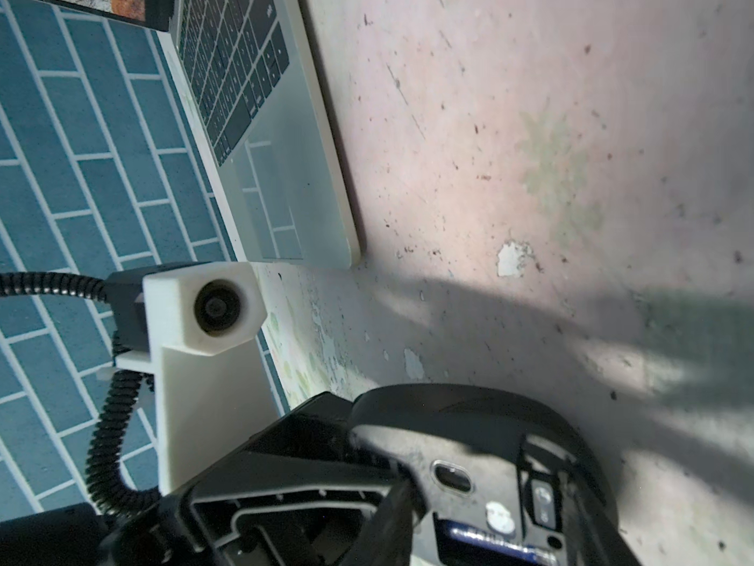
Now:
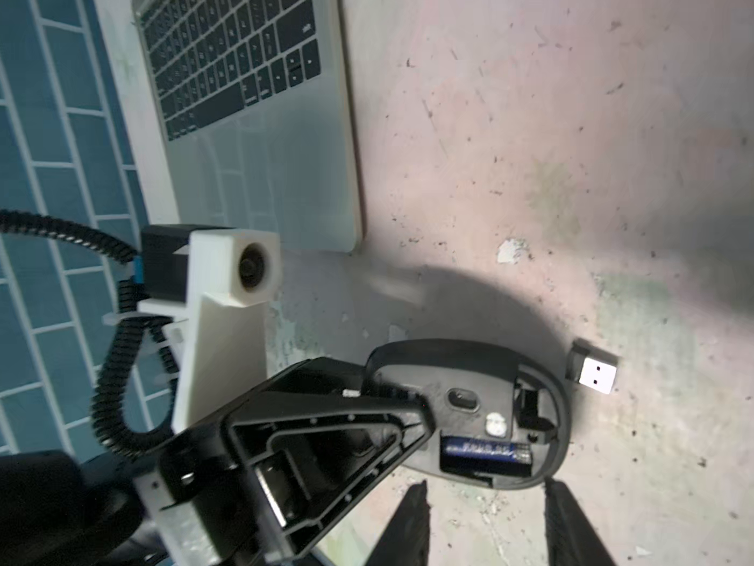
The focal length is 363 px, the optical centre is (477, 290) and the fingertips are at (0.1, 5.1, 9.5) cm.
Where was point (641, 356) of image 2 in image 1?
[727, 429]
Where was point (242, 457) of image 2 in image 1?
[208, 538]
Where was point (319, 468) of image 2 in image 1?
[308, 541]
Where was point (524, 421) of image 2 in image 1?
[539, 518]
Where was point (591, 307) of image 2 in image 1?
[634, 344]
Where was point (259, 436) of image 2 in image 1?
[226, 513]
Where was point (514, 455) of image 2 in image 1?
[535, 555]
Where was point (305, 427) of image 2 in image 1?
[271, 505]
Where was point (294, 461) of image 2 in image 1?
[271, 539]
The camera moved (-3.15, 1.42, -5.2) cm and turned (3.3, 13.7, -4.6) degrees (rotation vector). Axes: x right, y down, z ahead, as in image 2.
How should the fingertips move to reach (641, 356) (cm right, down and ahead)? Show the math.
Same point in image 1: (727, 429)
Lens distortion: small
Without the rotation = (727, 429) rotated by (-3.3, -13.7, 4.6) degrees = (608, 450)
Disparity in y = 450 - 356 = 94 px
Pixels from centre = 450 - 290 = 160 px
Depth = (focal length × move down - pixels from centre × move ahead) / disparity = (363 × 1.42 - 160 × (-5.2)) / 94 = (515.46 - (-832)) / 94 = 1347.46 / 94 = 14.3 cm
Right of the camera ≈ 6.5 cm
Down from the camera ≈ 2.4 cm
Offset = (right, down, depth) - fingertips = (6.5, 2.4, 14.3) - (0.1, 5.1, 9.5) = (6.4, -2.7, 4.8) cm
Would the fingertips close on that exact spot? no
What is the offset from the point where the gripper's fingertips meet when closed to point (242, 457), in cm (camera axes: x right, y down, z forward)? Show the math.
Same point in image 1: (208, 538)
Lens distortion: small
Without the rotation = (208, 538) rotated by (-3.3, -13.7, 4.6) degrees = (-9, 611)
Disparity in x = -9 - 242 = -251 px
Pixels from centre = -9 - 477 = -486 px
Depth = (focal length × move right - pixels from centre × move ahead) / disparity = (363 × (-3.15) - (-486) × (-5.2)) / (-251) = (-1143.45 - 2527.2) / (-251) = -3670.65 / (-251) = 14.6 cm
Right of the camera ≈ -9.5 cm
Down from the camera ≈ 6.2 cm
Offset = (right, down, depth) - fingertips = (-9.5, 6.2, 14.6) - (0.1, 5.1, 9.5) = (-9.6, 1.1, 5.1) cm
Would the fingertips close on that exact spot? no
